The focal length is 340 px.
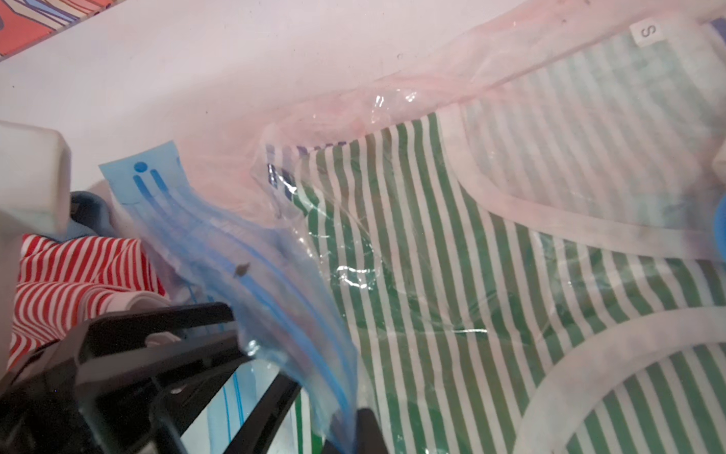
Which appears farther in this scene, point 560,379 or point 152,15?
point 152,15

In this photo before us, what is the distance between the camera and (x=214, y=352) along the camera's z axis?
12.9 centimetres

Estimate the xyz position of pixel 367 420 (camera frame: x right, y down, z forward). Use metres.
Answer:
(0.001, 0.045, 0.084)

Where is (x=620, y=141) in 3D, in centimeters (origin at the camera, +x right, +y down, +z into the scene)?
(14.0, -4.3, 19.1)

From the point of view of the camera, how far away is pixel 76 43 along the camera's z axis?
1.245 feet

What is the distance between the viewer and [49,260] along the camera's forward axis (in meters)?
0.229

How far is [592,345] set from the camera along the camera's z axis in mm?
168

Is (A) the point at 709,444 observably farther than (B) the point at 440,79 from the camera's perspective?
No

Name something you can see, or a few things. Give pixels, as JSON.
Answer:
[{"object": "vacuum bag", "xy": [260, 254]}]

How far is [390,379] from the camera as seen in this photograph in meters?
0.188

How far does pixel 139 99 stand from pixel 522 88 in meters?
0.330

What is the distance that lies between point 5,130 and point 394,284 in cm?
17.5

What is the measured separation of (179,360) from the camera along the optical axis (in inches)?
4.61

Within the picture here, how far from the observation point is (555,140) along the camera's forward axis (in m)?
0.201

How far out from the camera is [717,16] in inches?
7.76

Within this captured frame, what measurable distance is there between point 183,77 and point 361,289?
0.836ft

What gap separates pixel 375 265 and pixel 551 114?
13.3 centimetres

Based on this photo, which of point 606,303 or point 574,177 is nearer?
point 606,303
